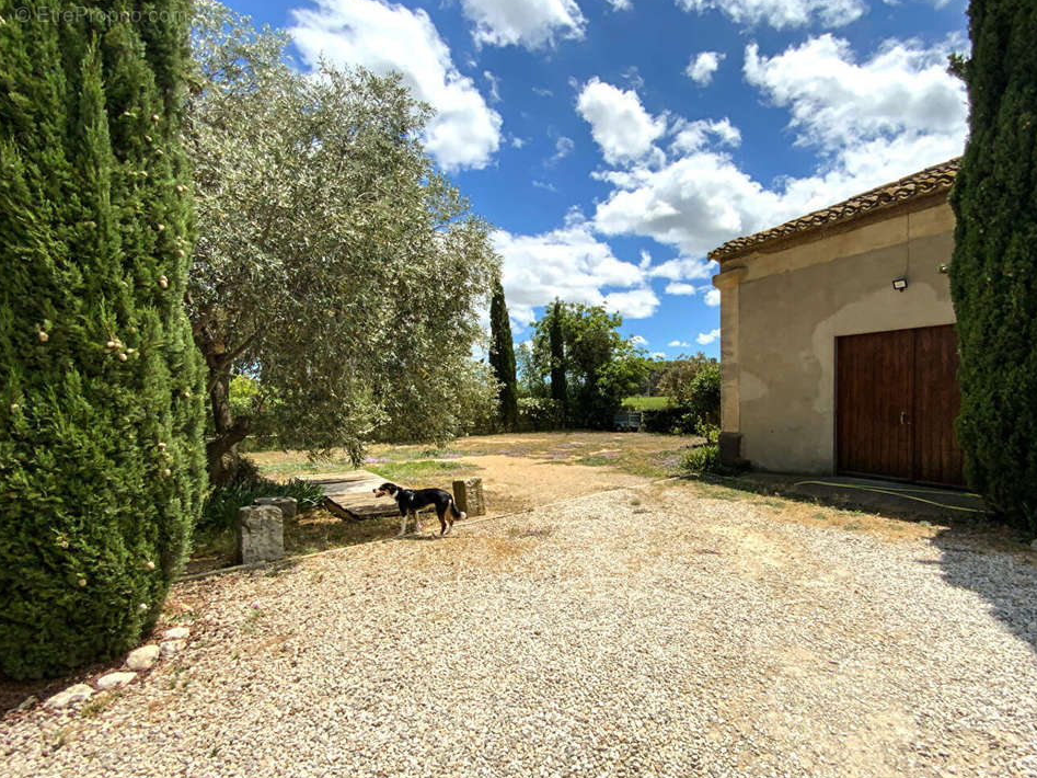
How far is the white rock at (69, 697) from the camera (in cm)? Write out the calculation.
Opposite edges: (44, 708), (92, 687)
Physical size ≈ 27.3 cm
Size in pixels = √((92 − 44)² + (708 − 687)²) = 52 px
Focal length ≈ 490 px
Distance = focal length × physical size ÷ size in pixels = 490 × 27.3 ÷ 52 = 257.2 cm
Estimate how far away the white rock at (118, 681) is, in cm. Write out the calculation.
Opposite edges: (95, 685), (136, 675)
Physical size ≈ 23.6 cm
Size in pixels = √((136 − 95)² + (685 − 675)²) = 42 px
Distance = focal length × physical size ÷ size in pixels = 490 × 23.6 ÷ 42 = 275.3 cm
